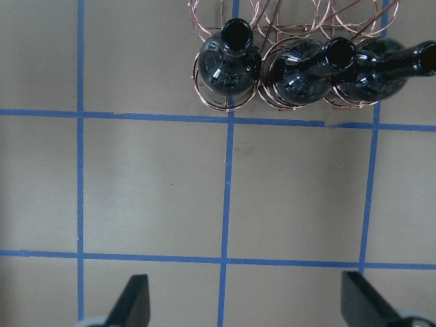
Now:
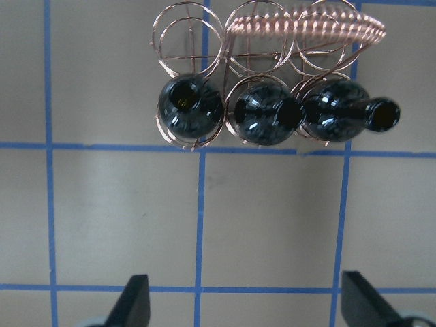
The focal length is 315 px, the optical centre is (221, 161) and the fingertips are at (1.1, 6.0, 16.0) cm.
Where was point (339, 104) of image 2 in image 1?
[379, 59]
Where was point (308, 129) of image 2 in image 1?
[342, 92]
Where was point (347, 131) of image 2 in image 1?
[385, 87]
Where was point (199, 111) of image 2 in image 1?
[241, 65]
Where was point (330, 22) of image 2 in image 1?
out of view
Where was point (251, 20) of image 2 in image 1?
out of view
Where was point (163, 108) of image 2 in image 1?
[204, 64]
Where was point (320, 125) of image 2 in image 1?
[358, 83]
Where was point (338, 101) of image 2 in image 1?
[377, 57]
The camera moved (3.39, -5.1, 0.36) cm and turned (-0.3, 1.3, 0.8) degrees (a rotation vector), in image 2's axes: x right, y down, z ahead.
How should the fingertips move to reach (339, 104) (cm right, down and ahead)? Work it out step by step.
In image 1: (379, 59)
Lens distortion: small
Corrected for the turn = (379, 59) rotated by (0.3, -1.3, -0.8) degrees = (369, 56)
Disparity in y = 56 − 104 = -48 px
Pixels from centre = 56 − 161 = -105 px
Depth = (focal length × move down − pixels from centre × move ahead) ÷ disparity = (315 × (-5.1) − (-105) × 0.36) ÷ (-48) = (-1606.5 − (-37.8)) ÷ (-48) = -1568.7 ÷ (-48) = 32.7 cm
Right of the camera = (x − centre x) × depth ÷ focal length = (339 − 221) × 32.7 ÷ 315 = 12.2 cm
Down from the camera = (y − centre y) × depth ÷ focal length = (104 − 161) × 32.7 ÷ 315 = -5.9 cm
From the fingertips = (right, down, depth) − fingertips = (12.2, -5.9, 32.7) − (1.1, 6.0, 16.0) = (11.1, -11.9, 16.7) cm
Would the fingertips close on that exact spot? no
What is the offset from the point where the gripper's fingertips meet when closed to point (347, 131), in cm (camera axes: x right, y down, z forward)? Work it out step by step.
In image 1: (385, 87)
Lens distortion: small
Corrected for the turn = (385, 87) rotated by (0.3, -1.3, -0.8) degrees = (375, 84)
Disparity in y = 84 − 131 = -47 px
Pixels from centre = 84 − 161 = -77 px
Depth = (focal length × move down − pixels from centre × move ahead) ÷ disparity = (315 × (-5.1) − (-77) × 0.36) ÷ (-47) = (-1606.5 − (-27.72)) ÷ (-47) = -1578.78 ÷ (-47) = 33.6 cm
Right of the camera = (x − centre x) × depth ÷ focal length = (347 − 221) × 33.6 ÷ 315 = 13.4 cm
Down from the camera = (y − centre y) × depth ÷ focal length = (131 − 161) × 33.6 ÷ 315 = -3.2 cm
From the fingertips = (right, down, depth) − fingertips = (13.4, -3.2, 33.6) − (1.1, 6.0, 16.0) = (12.3, -9.2, 17.6) cm
Would the fingertips close on that exact spot? no
